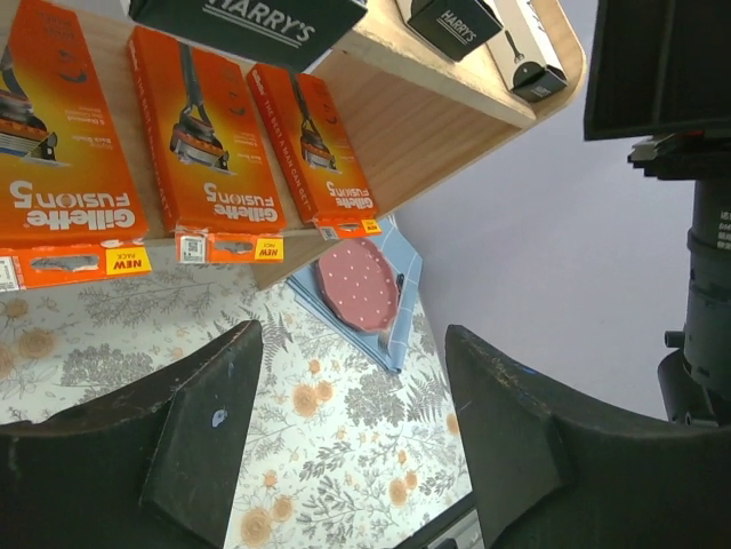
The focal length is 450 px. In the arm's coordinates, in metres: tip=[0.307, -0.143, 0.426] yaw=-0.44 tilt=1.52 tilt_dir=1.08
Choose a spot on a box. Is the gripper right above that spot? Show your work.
Box: at (523, 54)
Spot straight below the gripper: (19, 490)
Gap right in the image ≈ 0.119 m
Gap up in the image ≈ 0.263 m
Image right, in the arm's axes = (cos(yaw), sin(yaw)) = (cos(-0.44), sin(-0.44)) = (0.905, -0.426)
Image up, in the arm's axes = (-sin(yaw), cos(yaw)) = (0.426, 0.905)
Move = gap right · image right + gap up · image up = 0.119 · (0.905, -0.426) + 0.263 · (0.426, 0.905) = (0.220, 0.187) m
New position = tip + move = (0.307, -0.143) + (0.220, 0.187) = (0.527, 0.044) m
Distance to move = √(0.220² + 0.187²) = 0.289 m
Lined up (within 0.02 m)? 0.289 ≥ 0.02, so no
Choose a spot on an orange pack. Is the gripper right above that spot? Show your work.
Orange pack: at (328, 185)
Spot straight below the gripper: (19, 490)
Gap right in the image ≈ 0.112 m
Gap up in the image ≈ 0.272 m
Image right, in the arm's axes = (cos(yaw), sin(yaw)) = (cos(-0.44), sin(-0.44)) = (0.905, -0.426)
Image up, in the arm's axes = (-sin(yaw), cos(yaw)) = (0.426, 0.905)
Move = gap right · image right + gap up · image up = 0.112 · (0.905, -0.426) + 0.272 · (0.426, 0.905) = (0.217, 0.198) m
New position = tip + move = (0.307, -0.143) + (0.217, 0.198) = (0.524, 0.055) m
Distance to move = √(0.217² + 0.198²) = 0.294 m
Lined up (within 0.02 m)? 0.294 ≥ 0.02, so no
